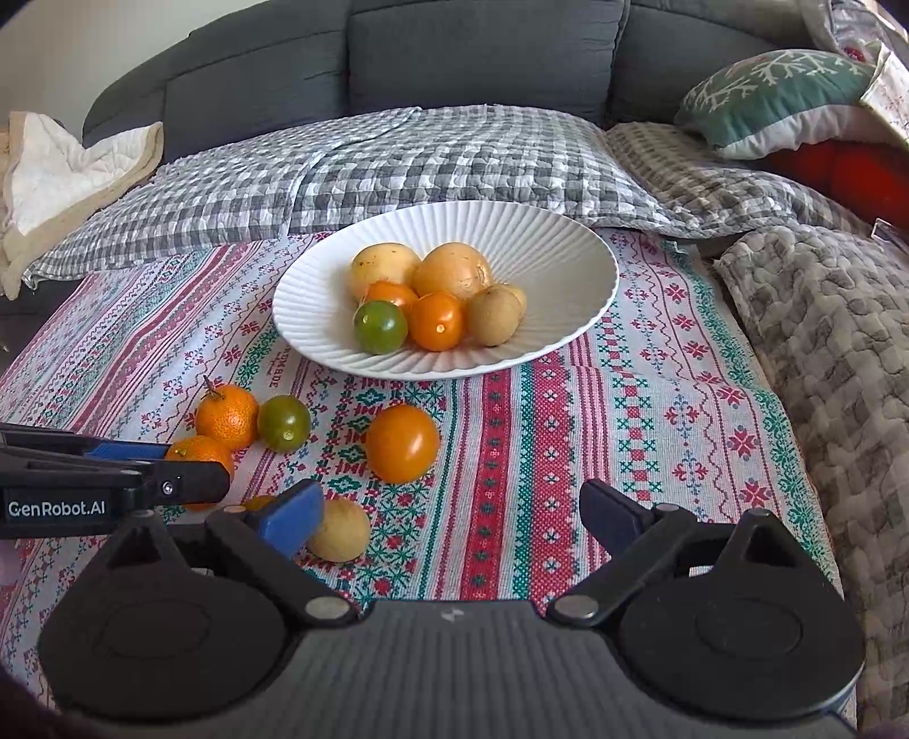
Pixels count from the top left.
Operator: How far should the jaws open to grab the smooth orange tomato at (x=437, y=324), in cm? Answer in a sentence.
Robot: The breadth of the smooth orange tomato at (x=437, y=324) is about 2.8 cm.
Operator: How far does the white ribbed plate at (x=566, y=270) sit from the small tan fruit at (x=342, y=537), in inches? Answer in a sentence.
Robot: The 3D distance between the small tan fruit at (x=342, y=537) and the white ribbed plate at (x=566, y=270) comes to 8.0 in.
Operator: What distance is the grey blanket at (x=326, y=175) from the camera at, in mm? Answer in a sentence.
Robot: The z-distance from the camera to the grey blanket at (x=326, y=175) is 393 mm.
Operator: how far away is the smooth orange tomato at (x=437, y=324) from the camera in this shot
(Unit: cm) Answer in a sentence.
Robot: The range from the camera to the smooth orange tomato at (x=437, y=324) is 20.3 cm.
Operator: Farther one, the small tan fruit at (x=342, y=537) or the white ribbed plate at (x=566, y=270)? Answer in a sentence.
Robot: In terms of distance to the camera, between the small tan fruit at (x=342, y=537) and the white ribbed plate at (x=566, y=270) the larger belongs to the white ribbed plate.
